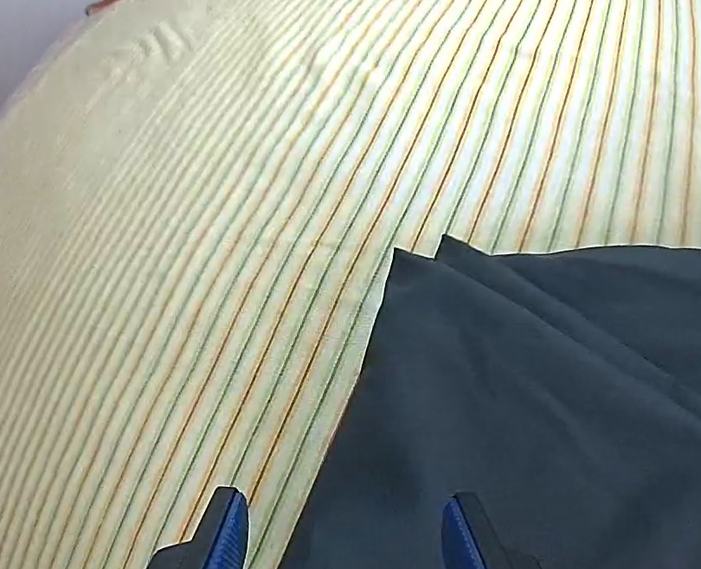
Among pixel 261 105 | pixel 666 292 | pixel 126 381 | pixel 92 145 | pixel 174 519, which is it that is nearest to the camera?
pixel 666 292

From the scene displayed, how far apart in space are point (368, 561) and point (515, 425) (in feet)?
0.20

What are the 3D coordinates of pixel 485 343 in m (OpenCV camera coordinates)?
(0.043, 0.018, 0.167)

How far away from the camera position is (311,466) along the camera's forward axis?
0.593 ft

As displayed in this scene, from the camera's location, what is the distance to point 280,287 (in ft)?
0.72

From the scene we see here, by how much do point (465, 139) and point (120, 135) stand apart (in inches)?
8.64

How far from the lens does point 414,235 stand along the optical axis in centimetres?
21.1

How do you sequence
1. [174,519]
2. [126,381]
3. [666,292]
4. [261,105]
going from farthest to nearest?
[261,105] > [126,381] > [174,519] > [666,292]

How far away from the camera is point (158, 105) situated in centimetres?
31.7

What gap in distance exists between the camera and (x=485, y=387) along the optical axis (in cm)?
16.1

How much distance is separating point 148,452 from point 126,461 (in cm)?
1.2

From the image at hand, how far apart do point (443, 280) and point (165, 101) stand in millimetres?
233

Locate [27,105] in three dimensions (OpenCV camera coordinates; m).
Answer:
(-0.297, -0.180, 0.414)

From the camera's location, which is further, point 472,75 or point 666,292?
point 472,75

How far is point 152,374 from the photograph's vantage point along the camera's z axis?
22.0 centimetres

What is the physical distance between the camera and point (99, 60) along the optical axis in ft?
1.33

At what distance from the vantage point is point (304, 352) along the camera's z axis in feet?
0.66

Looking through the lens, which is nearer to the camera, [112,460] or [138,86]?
[112,460]

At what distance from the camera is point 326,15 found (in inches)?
12.07

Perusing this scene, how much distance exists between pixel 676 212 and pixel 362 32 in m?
0.20

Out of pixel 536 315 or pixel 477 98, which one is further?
pixel 477 98

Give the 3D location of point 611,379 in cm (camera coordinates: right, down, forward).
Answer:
(8.0, 2.6, 14.7)

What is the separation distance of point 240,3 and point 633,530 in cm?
40.0
